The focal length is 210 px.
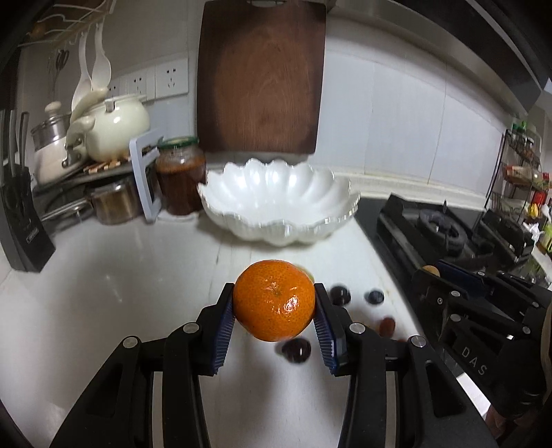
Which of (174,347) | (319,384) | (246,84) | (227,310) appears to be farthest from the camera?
(246,84)

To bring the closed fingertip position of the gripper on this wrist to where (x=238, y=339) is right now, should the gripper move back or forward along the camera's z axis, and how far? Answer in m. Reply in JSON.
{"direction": "forward", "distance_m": 0.072}

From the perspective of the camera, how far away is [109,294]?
0.226m

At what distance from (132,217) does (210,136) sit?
0.813ft

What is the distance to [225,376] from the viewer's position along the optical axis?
16.7 centimetres

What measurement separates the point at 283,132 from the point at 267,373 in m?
0.439

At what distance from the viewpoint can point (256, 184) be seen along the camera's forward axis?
0.470m

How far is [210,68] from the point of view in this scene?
33.2 centimetres

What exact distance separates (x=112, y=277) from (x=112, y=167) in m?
0.197

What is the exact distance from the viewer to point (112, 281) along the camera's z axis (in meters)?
0.247

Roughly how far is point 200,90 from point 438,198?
0.761 metres

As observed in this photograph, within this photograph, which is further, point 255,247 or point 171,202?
point 171,202

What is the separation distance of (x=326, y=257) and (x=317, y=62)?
400 mm

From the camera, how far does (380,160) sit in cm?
50.2

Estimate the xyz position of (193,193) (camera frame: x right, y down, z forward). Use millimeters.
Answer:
(-150, -76, 375)

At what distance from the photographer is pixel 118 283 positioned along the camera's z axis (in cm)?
24.5

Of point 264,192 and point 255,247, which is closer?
point 255,247

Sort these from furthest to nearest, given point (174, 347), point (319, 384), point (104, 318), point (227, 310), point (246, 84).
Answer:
point (246, 84), point (104, 318), point (319, 384), point (227, 310), point (174, 347)

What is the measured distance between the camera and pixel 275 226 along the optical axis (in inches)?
10.22

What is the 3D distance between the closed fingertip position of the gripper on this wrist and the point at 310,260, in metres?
0.188

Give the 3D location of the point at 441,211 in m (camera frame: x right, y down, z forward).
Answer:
(0.386, -0.051, 0.373)

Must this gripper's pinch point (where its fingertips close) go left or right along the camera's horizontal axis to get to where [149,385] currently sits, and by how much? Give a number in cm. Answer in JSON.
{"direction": "left", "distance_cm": 4.4}

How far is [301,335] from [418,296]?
17.9cm

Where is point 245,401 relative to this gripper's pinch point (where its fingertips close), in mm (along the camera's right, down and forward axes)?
(-25, 118, 16)

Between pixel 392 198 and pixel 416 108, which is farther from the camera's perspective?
pixel 416 108

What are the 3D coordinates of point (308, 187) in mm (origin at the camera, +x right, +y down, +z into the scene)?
(80, -102, 467)

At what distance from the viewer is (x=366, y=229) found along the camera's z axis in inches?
14.92
